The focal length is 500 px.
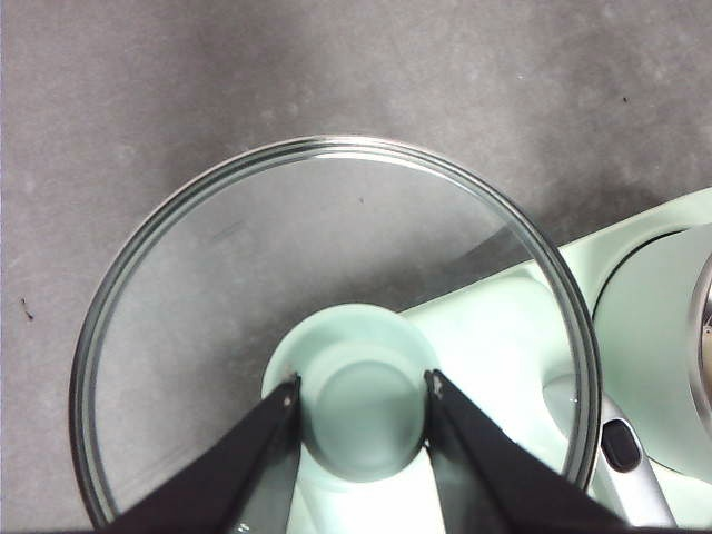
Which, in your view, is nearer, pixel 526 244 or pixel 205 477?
pixel 205 477

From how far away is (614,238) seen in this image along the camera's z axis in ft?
1.067

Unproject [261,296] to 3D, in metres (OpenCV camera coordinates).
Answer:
(-0.071, 0.020, 0.352)

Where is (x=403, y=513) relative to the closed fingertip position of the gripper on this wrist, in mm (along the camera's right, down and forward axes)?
(19, 97, 137)

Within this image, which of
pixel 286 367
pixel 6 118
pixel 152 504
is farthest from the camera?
pixel 6 118

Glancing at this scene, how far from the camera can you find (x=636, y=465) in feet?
0.764

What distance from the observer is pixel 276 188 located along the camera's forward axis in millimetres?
362

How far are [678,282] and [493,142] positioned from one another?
0.573ft

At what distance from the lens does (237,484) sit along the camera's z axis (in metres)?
0.077

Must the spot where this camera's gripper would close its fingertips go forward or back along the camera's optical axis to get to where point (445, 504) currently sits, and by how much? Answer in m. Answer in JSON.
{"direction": "back", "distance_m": 0.020}

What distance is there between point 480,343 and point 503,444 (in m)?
0.192

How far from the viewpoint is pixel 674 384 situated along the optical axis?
238mm

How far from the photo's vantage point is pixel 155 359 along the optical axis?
338 millimetres

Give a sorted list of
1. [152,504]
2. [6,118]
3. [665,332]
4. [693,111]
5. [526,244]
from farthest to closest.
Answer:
[693,111] > [6,118] > [665,332] > [526,244] > [152,504]

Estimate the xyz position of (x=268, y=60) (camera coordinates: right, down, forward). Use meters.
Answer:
(-0.070, -0.152, 0.372)

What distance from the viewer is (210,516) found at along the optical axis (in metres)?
0.070

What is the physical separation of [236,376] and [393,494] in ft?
0.450

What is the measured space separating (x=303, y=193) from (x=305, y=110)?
62 millimetres

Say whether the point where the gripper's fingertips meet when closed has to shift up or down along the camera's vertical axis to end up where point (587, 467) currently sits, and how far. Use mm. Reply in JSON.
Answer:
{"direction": "down", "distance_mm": 29}

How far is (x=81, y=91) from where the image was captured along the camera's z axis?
353mm

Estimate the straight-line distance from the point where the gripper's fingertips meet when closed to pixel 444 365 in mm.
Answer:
155

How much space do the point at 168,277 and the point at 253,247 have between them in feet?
0.197

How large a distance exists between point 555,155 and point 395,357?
326mm

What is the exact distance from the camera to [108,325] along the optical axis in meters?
0.143

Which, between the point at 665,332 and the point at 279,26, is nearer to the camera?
the point at 665,332

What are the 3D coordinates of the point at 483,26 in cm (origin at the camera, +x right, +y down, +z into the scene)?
(9.2, -18.8, 39.5)

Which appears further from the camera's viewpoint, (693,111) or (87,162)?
(693,111)
